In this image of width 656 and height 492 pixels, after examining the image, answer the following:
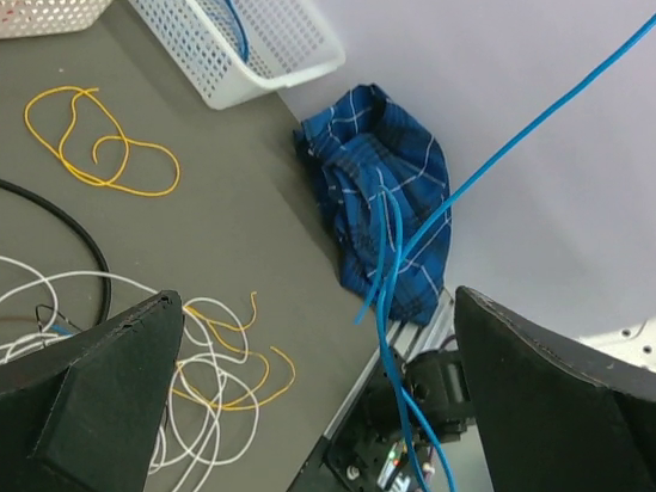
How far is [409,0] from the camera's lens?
0.646 metres

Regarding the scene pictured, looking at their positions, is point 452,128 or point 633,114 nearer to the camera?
point 633,114

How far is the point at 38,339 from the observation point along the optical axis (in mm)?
354

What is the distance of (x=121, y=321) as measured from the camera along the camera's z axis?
0.366 ft

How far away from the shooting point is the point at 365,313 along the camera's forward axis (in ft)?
2.105

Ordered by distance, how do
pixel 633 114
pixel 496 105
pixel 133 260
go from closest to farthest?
pixel 133 260, pixel 633 114, pixel 496 105

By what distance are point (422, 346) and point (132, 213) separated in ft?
1.468

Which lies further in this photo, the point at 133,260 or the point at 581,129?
the point at 581,129

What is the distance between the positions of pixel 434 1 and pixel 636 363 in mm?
502

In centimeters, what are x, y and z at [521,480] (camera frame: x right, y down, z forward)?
(4.0, 4.9, 9.8)

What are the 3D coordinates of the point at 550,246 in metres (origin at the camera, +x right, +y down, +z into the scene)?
(0.330, 0.001, 0.700)

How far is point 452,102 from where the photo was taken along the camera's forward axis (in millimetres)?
675

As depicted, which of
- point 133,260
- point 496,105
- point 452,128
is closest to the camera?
point 133,260

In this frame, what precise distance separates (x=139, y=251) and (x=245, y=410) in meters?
0.186

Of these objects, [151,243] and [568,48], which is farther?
[568,48]

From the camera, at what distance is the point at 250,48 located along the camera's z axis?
0.728 meters

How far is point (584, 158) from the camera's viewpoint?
626mm

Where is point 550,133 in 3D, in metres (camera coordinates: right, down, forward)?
(0.299, -0.152, 0.633)

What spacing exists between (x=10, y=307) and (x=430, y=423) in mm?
386

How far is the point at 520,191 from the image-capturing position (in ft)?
2.248

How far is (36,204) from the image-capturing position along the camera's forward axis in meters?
0.398

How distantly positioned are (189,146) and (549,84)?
1.527 feet

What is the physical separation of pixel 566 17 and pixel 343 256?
0.409 metres
